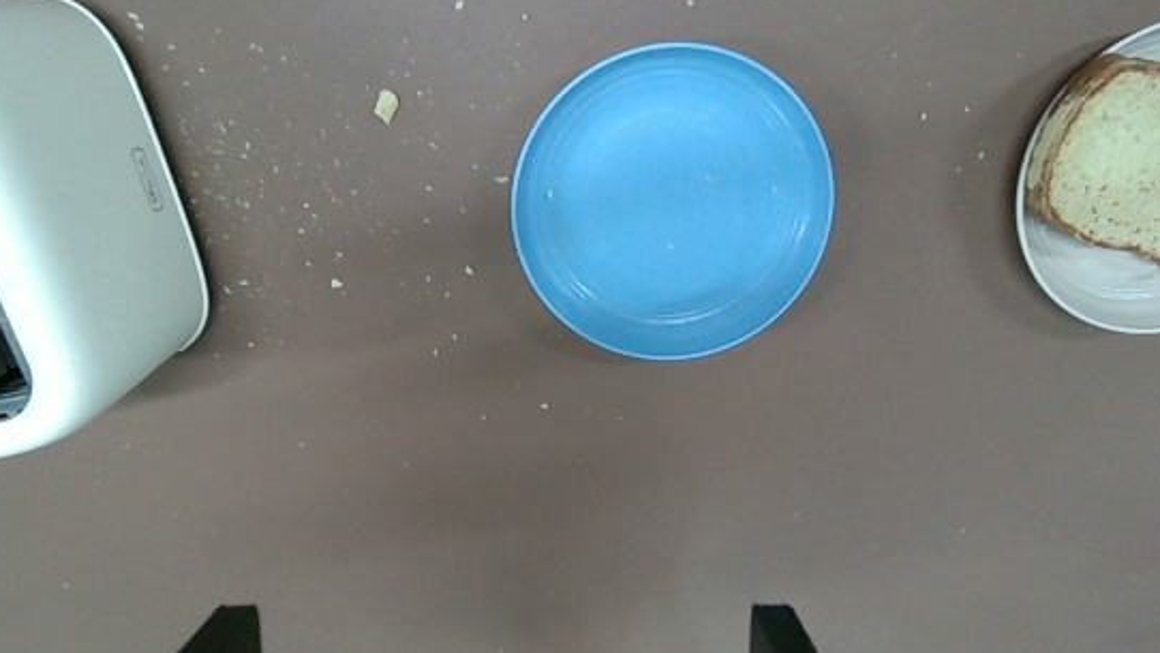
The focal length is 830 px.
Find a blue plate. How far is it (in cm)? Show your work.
Pixel: (675, 183)
Endpoints: (558, 316), (788, 86)
Apparent size = √((788 − 558)² + (316 − 86)²) = 325 px
Actual size ≈ 19.8 cm
Distance from the camera = focal length × actual size ÷ apparent size = 830 × 19.8 ÷ 325 = 50.6 cm
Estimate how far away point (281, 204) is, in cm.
53.1
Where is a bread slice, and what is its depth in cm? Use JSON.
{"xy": [1133, 170], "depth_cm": 49.1}
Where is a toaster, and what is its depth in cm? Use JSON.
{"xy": [33, 245], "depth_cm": 38.3}
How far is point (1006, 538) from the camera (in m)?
0.617
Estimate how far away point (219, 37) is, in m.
0.497
